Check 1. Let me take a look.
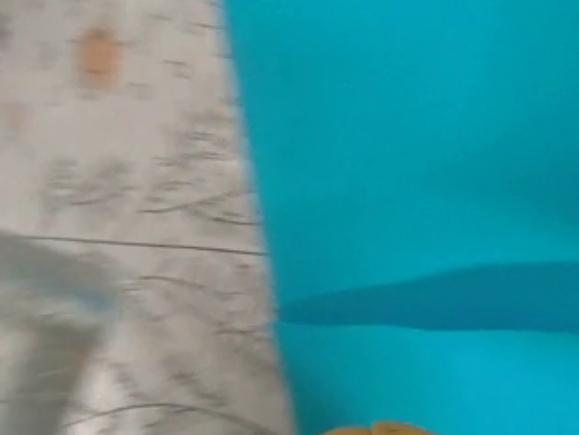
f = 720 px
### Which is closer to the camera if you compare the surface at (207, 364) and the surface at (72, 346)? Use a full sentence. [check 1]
Of the surface at (207, 364) and the surface at (72, 346), the one in front from the camera's view is the surface at (72, 346).

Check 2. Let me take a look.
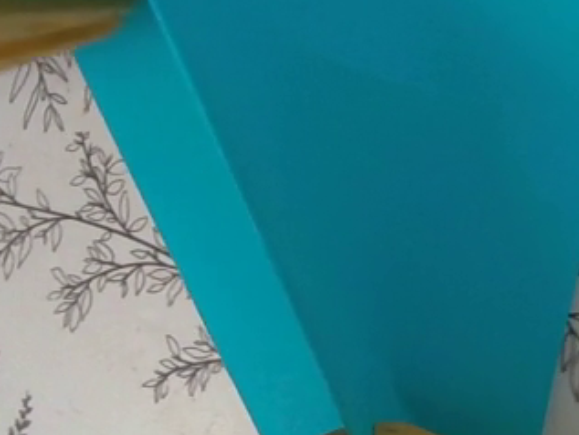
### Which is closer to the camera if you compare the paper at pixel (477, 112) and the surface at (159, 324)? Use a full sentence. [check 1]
Of the paper at pixel (477, 112) and the surface at (159, 324), the lower depth value goes to the paper at pixel (477, 112).

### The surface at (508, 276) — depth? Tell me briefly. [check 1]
The surface at (508, 276) sits 13.2 cm from the camera.

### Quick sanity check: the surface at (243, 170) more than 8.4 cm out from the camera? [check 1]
Yes.

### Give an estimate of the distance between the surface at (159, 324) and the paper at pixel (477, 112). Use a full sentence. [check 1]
The direct distance between the surface at (159, 324) and the paper at pixel (477, 112) works out to 11.2 cm.

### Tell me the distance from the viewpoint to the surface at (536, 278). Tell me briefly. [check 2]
The surface at (536, 278) is at a depth of 9.4 cm.

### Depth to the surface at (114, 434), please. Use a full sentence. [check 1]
The camera sees the surface at (114, 434) at a depth of 22.5 cm.

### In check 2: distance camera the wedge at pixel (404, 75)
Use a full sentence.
From where the picture was taken, the wedge at pixel (404, 75) is about 9.5 cm away.

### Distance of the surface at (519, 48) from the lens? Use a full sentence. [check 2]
Judging by eye, the surface at (519, 48) is 9.4 cm from the camera.

